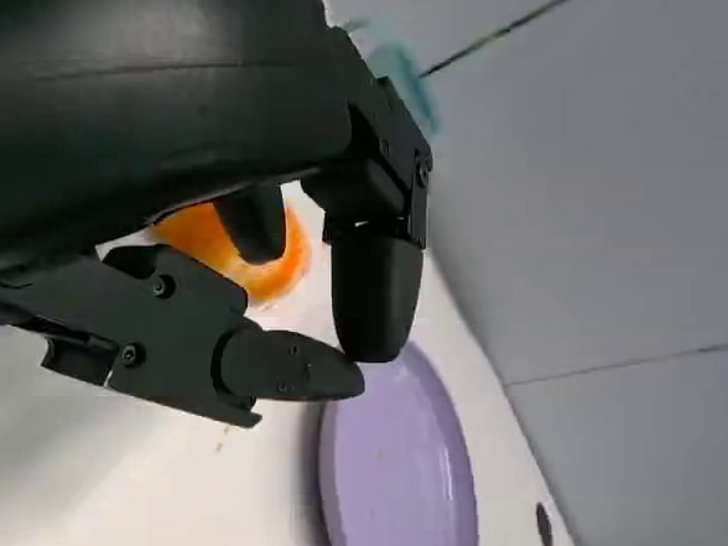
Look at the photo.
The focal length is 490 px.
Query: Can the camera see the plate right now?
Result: Yes
